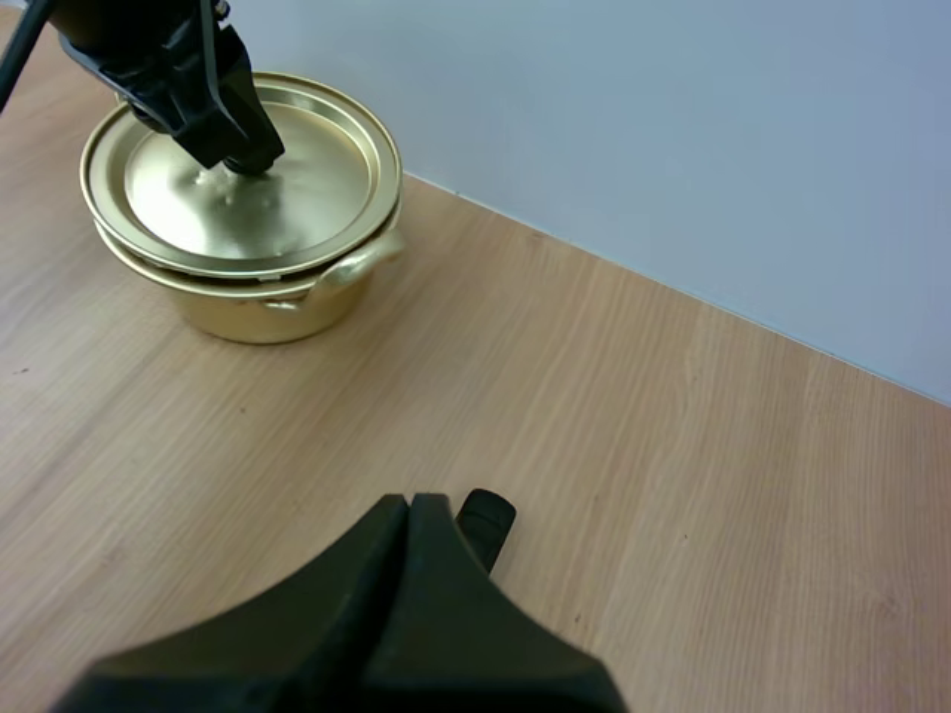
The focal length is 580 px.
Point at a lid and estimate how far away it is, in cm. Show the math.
Pixel: (189, 219)
Edges: (96, 217), (394, 144)
Size in pixels = √((394 − 96)² + (217 − 144)²) = 307 px
Real size ≈ 16.8 cm
Depth = focal length × real size / size in pixels = 580 × 16.8 / 307 = 31.7 cm
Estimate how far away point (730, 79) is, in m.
0.306
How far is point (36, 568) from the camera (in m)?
0.264
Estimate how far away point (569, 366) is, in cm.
37.2
